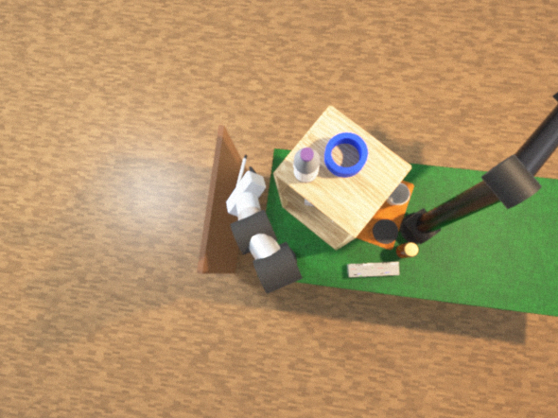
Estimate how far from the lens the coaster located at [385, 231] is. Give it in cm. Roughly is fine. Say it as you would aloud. one hundred seventy-five centimetres
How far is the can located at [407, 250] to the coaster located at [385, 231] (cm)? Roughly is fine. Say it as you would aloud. sixteen centimetres
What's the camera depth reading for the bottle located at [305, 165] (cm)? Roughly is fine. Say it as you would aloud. one hundred three centimetres
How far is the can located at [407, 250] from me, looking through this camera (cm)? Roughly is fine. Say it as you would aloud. one hundred sixty-one centimetres
